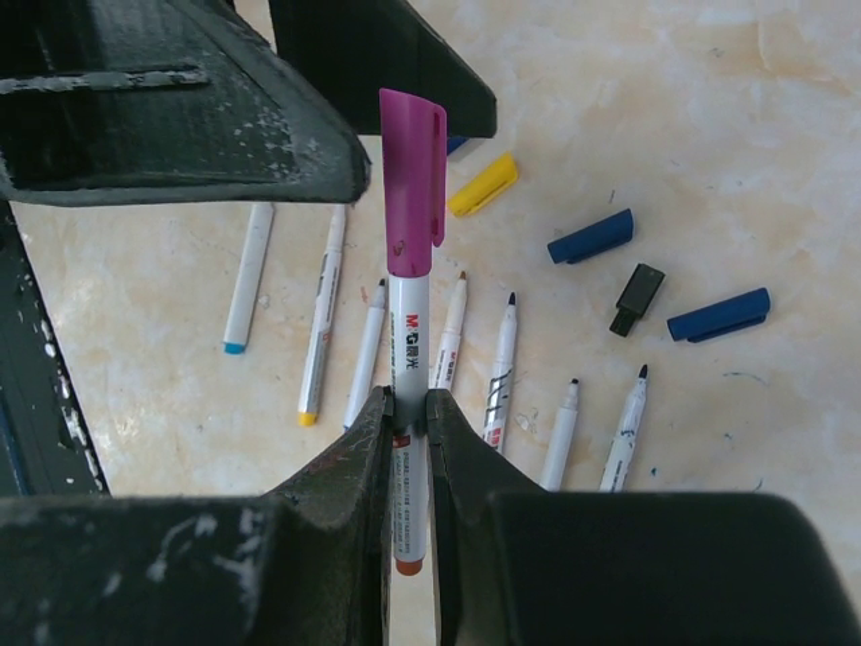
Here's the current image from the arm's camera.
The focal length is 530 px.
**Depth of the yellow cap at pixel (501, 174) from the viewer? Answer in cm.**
The range from the camera to the yellow cap at pixel (501, 174) is 27.0 cm.

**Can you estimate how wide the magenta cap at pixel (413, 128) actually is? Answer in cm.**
The magenta cap at pixel (413, 128) has a width of 1.4 cm.

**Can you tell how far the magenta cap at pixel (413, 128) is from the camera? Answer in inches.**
The distance from the camera to the magenta cap at pixel (413, 128) is 4.5 in.

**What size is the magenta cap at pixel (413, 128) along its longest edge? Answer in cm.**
The overall length of the magenta cap at pixel (413, 128) works out to 3.9 cm.

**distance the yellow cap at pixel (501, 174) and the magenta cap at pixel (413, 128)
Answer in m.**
In the real scene, the yellow cap at pixel (501, 174) and the magenta cap at pixel (413, 128) are separated by 0.166 m, point to point.

